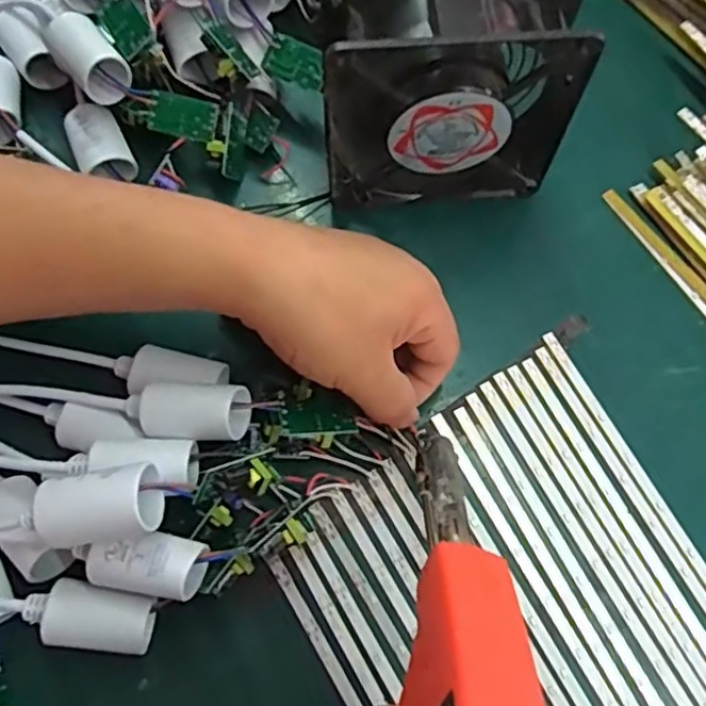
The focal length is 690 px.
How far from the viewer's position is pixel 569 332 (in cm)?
37.0

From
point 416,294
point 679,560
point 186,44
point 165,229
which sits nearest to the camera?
point 165,229

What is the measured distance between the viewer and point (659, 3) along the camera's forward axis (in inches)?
17.19

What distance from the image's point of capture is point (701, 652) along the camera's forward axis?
314 mm

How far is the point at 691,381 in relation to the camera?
36.3 cm

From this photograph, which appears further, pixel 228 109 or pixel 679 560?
pixel 228 109

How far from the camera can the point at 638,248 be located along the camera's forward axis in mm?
393

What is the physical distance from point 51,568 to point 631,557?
271mm

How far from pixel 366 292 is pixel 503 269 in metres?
0.130

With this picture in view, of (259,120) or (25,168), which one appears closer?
(25,168)

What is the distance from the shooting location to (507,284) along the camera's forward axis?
1.249ft

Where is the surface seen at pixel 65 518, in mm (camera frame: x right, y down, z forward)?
(-112, 64, 271)

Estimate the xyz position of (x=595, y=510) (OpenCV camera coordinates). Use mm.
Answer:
(119, 77, 337)

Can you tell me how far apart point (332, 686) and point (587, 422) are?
177mm

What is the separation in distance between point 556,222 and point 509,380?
0.105m

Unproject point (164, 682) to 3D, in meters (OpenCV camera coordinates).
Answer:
(-0.084, 0.147, 0.310)

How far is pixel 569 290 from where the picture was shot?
38.3 cm

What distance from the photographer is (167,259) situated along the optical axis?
26.6cm

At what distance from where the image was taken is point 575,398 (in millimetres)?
356

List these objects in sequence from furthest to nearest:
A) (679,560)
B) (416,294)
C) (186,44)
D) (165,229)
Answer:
(186,44)
(679,560)
(416,294)
(165,229)

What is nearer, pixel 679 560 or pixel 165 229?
pixel 165 229

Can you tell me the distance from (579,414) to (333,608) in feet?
0.511

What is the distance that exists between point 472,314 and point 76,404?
20.4 centimetres
